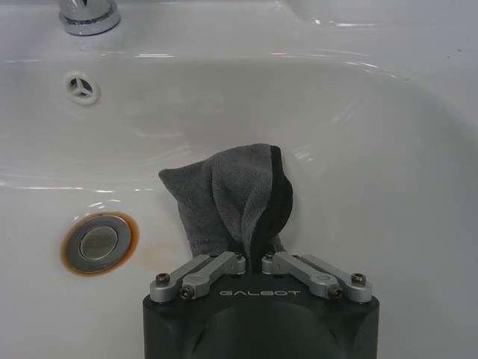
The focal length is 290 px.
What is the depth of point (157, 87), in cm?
23.5
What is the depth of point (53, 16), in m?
0.252
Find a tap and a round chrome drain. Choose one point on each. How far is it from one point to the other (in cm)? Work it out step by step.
Tap: at (85, 18), depth ≈ 23.6 cm
Round chrome drain: at (97, 246), depth ≈ 25.4 cm
Offset across the image ≈ 19.1 cm
Depth offset = 25.4 - 23.6 = 1.8 cm
Total distance = sqrt(offset across the image^2 + depth offset^2) = sqrt(19.1^2 + 1.8^2) = 19.2 cm
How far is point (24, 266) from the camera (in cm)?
24.7
